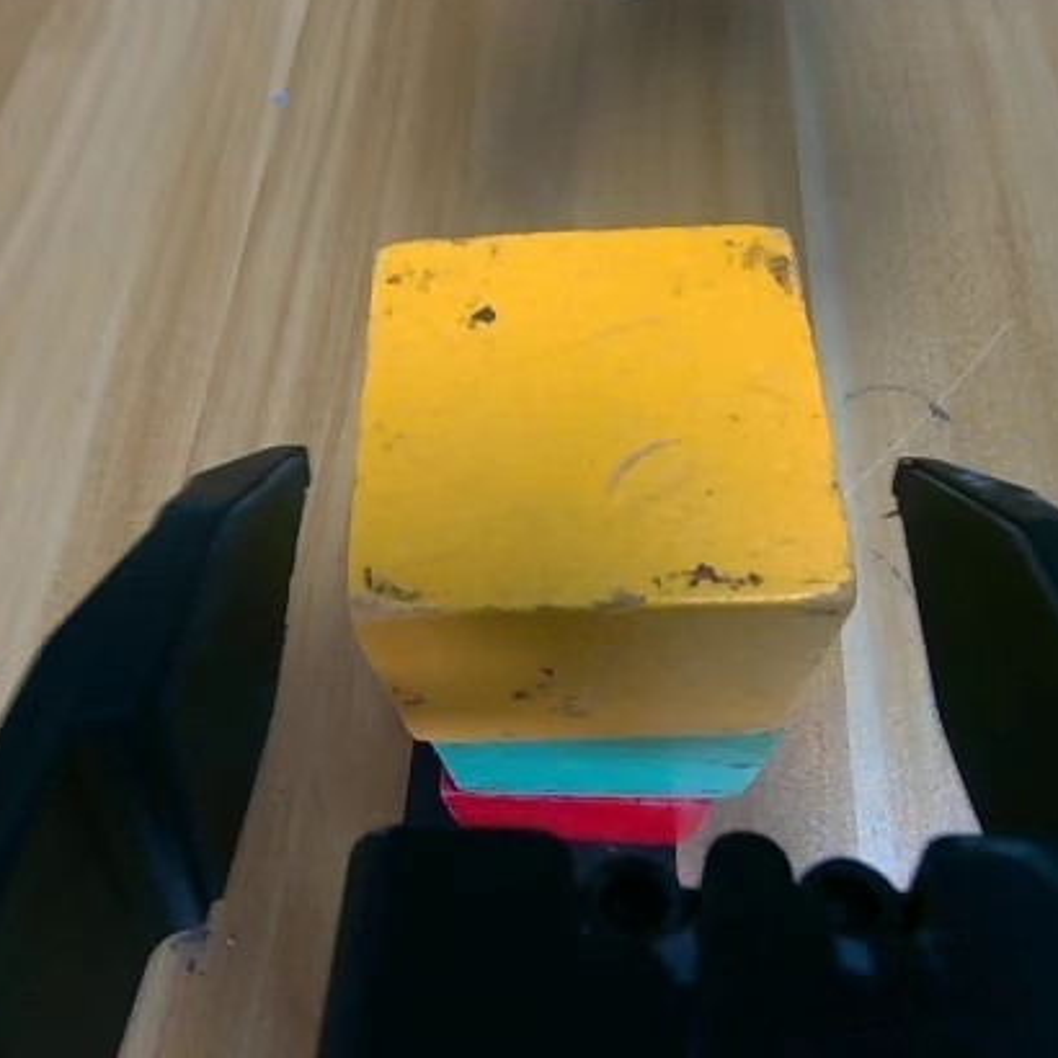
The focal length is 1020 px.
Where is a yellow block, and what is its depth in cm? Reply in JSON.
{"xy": [599, 439], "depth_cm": 8.7}
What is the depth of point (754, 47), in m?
0.282
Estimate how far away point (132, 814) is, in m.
0.077
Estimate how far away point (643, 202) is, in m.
0.256
